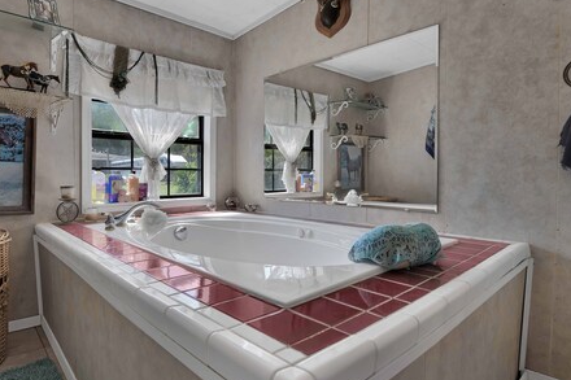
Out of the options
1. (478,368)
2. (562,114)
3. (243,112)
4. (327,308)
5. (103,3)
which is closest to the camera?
(327,308)

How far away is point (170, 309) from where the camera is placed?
0.78 m

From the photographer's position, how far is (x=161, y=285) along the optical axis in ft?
3.12

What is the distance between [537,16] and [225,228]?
2.06m

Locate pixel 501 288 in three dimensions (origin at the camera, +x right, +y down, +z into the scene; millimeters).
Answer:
(789, 362, 1393)

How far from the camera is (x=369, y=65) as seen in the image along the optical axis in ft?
7.16

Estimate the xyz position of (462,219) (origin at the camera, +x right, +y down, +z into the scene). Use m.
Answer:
(0.89, 0.15, 1.88)

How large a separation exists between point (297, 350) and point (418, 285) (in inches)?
21.5

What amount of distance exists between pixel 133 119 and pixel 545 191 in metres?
2.49

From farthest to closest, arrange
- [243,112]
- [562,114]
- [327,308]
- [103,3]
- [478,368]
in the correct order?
[243,112], [103,3], [562,114], [478,368], [327,308]

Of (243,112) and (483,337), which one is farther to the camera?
(243,112)

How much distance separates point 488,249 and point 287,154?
1562 mm

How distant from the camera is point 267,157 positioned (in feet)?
9.36

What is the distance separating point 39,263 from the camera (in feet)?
6.46

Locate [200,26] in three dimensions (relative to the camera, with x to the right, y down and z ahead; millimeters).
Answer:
(-748, -1417, 2789)

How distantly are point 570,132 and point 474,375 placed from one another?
104 centimetres

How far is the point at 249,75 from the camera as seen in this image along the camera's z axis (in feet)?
9.65

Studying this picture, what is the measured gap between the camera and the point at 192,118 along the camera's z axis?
9.18 ft

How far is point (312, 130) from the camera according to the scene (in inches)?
102

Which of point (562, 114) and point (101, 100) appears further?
point (101, 100)

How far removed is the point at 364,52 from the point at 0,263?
2402mm

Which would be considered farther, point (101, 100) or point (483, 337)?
point (101, 100)

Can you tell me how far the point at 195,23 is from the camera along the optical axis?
275cm
